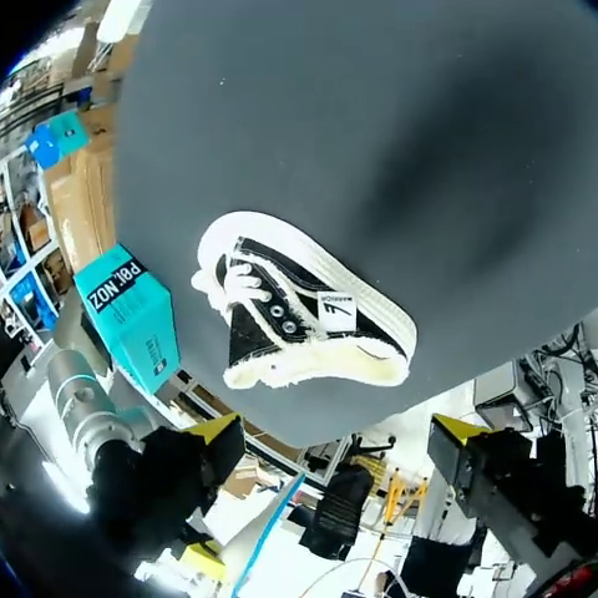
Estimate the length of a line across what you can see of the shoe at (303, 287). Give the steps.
True span ≈ 14.6 cm
Opposite edges: (303, 233), (305, 379)
Span in the image = √((305 - 303)² + (379 - 233)²) = 146 px
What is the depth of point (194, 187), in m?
0.266
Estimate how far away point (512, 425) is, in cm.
85.5
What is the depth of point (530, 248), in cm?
16.1
